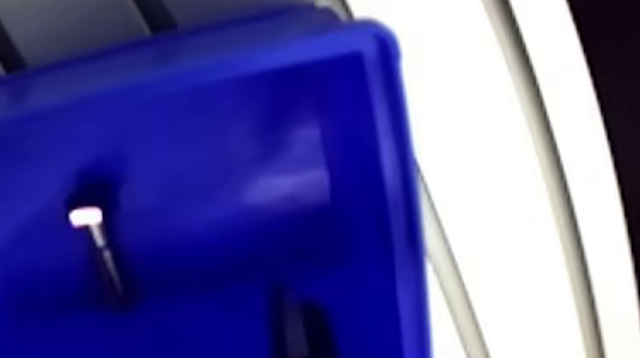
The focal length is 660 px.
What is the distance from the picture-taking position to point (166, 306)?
221 millimetres

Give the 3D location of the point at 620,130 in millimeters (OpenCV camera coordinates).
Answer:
(597, -102, 1197)

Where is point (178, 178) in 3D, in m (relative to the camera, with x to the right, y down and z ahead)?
(-0.047, 0.000, 0.213)

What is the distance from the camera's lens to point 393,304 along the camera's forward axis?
16.8cm

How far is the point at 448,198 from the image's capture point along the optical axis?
0.228m

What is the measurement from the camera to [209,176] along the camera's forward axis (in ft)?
0.701

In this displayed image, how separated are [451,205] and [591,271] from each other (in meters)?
0.071

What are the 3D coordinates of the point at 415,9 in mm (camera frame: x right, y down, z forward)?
(31, -54, 203)

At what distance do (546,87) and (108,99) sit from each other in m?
0.149

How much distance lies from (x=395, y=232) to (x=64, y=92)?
0.083 metres

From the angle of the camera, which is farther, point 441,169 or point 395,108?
point 441,169

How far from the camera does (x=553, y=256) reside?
241 millimetres

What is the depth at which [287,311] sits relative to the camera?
5.73 inches

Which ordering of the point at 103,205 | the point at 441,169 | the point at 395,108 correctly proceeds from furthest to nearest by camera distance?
the point at 441,169, the point at 103,205, the point at 395,108

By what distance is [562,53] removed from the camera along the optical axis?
21.2 cm

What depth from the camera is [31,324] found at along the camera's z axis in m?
0.217

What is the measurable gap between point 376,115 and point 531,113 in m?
0.105

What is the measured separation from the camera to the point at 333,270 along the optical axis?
8.72 inches

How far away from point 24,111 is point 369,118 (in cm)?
7.7

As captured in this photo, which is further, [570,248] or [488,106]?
[570,248]

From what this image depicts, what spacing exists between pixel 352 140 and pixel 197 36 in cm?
5.3

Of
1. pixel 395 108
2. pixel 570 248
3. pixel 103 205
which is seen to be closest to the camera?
pixel 395 108

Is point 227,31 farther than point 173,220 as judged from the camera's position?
No
